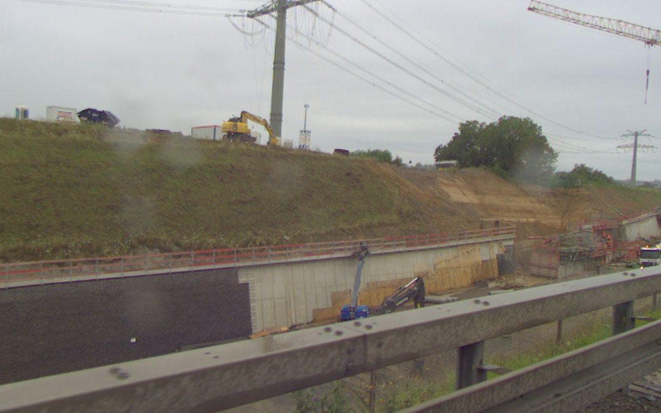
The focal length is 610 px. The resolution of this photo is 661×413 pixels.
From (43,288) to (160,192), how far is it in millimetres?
16973

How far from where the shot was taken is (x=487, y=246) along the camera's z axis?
75.1 metres

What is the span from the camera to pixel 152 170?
179 feet

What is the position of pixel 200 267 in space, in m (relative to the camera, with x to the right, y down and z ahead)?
(-9.67, 4.37, 44.67)

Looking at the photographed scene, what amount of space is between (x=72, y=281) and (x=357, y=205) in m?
36.5

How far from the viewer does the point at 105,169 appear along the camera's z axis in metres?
51.5

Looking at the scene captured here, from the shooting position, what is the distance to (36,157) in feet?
159

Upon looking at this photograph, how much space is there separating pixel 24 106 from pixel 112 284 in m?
36.8

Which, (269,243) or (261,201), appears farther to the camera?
(261,201)

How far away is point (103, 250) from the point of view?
42739 mm

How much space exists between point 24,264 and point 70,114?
3865cm

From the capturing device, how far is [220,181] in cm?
5856

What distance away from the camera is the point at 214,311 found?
4533 cm

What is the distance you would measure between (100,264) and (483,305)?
36.8m

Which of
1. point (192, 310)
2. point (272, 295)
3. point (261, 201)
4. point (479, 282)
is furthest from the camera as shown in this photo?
point (479, 282)

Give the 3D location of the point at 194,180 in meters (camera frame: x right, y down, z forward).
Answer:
(-12.76, -2.28, 56.38)

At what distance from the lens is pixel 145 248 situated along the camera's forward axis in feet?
151

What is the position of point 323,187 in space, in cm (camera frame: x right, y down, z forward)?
(-85, -206, 6837)

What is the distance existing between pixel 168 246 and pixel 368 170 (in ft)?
123

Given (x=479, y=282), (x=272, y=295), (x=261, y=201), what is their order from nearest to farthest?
(x=272, y=295)
(x=261, y=201)
(x=479, y=282)

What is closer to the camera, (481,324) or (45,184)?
(45,184)

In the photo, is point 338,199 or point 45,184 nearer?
point 45,184

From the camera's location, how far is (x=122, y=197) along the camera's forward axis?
49.2 metres
